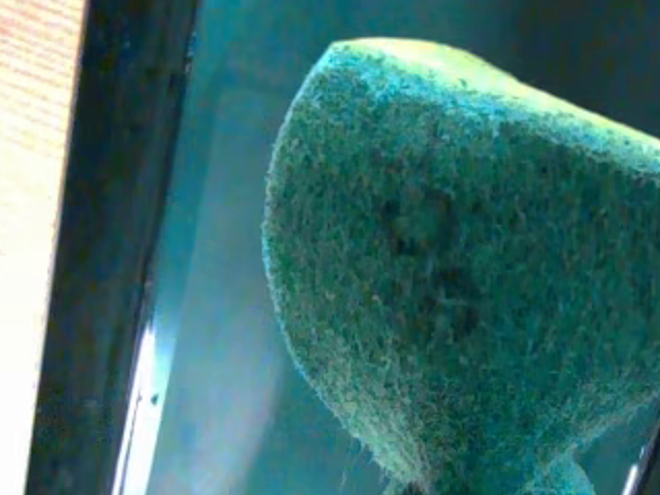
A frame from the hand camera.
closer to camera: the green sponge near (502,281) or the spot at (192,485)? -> The green sponge near (502,281)
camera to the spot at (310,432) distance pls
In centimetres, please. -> 23.4 centimeters
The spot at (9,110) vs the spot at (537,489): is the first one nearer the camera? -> Nope
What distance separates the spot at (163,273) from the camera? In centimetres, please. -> 24.0 centimeters
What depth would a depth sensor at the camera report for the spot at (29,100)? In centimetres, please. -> 24.7 centimeters
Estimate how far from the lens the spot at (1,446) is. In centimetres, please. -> 27.2 centimeters
